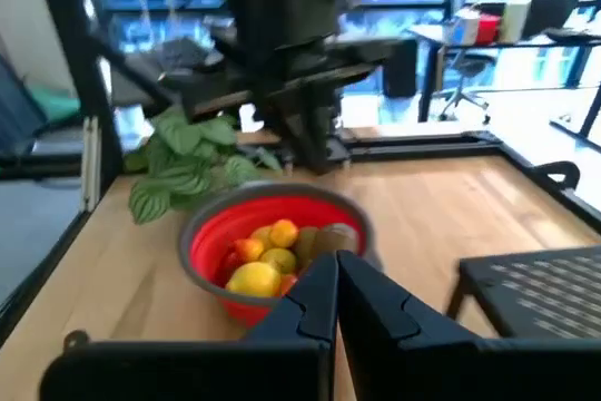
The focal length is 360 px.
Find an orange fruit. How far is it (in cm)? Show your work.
Location: (283, 232)
Endpoints: (269, 233), (297, 233)
Apparent size = 297 - 269 = 28 px
Real size ≈ 3.1 cm
Distance from the camera = focal length · real size / apparent size = 360 · 3.1 / 28 = 39.9 cm
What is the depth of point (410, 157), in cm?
70.1
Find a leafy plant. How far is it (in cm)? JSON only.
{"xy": [196, 166], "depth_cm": 48.6}
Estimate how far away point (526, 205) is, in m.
0.56
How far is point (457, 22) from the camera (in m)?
2.13
